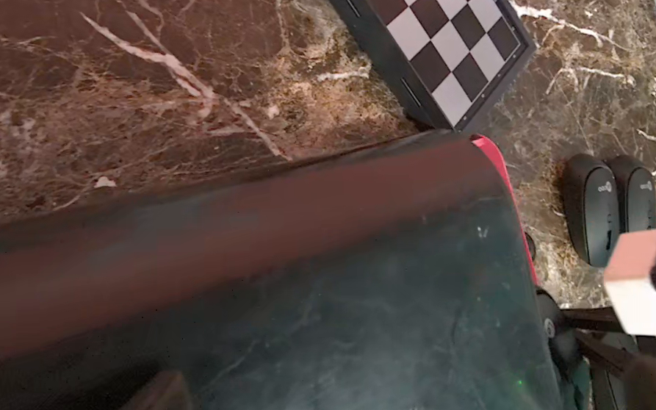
Input: Estimate depth: the spot at (301, 402). (Unit: cm)
Output: 12.3
Input: How far is the spot at (426, 361) from where the picture was taken in cm?
Output: 13.8
Input: Going by depth from the camera, is the spot at (401, 372) the nearer one relative to the spot at (544, 232)? Answer yes or no.
Output: yes
Input: how far away is the spot at (301, 402) from the spot at (255, 377)
(Unit: cm)
Output: 1.2
Input: I want the depth gap: how far behind the spot at (255, 377) is the spot at (553, 17) in cm?
Output: 33.8
